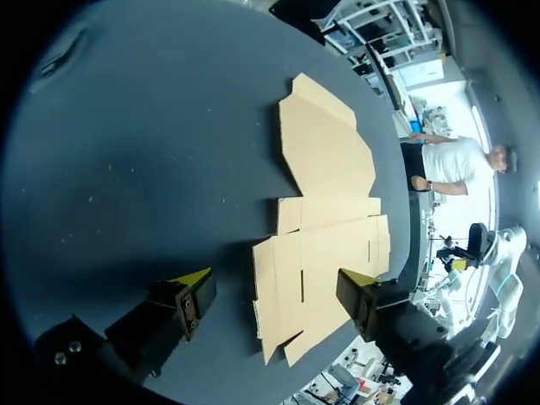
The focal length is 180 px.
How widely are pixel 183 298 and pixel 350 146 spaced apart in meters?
0.330

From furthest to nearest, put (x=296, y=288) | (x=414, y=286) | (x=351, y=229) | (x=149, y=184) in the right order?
(x=414, y=286)
(x=351, y=229)
(x=296, y=288)
(x=149, y=184)

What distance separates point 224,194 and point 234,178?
0.058 feet

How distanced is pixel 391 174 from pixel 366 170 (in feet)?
0.731

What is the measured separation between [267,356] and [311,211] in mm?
184

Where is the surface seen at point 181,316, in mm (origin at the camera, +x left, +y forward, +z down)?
(39, 61, 49)

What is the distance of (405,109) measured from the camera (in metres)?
0.964

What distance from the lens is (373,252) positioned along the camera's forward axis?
1.088 ft

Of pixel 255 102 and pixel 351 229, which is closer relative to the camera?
pixel 255 102

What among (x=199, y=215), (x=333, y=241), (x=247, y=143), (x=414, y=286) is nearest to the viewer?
(x=199, y=215)

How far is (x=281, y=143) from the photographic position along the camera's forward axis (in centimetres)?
19.5

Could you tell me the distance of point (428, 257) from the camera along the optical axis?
2.572m

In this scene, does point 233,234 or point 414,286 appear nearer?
point 233,234

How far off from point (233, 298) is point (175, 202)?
9.8cm

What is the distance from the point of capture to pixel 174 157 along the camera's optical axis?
130mm

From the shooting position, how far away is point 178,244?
0.127m

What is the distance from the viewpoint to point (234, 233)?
0.516 feet

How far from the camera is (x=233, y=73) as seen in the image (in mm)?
167

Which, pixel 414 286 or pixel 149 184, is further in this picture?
pixel 414 286

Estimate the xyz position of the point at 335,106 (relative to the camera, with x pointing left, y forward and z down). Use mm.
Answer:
(-116, 282, -176)

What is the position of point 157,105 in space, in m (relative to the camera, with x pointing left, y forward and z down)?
(0.099, 0.120, -0.085)

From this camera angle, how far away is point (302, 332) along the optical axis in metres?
0.196

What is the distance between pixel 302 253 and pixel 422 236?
135.3cm
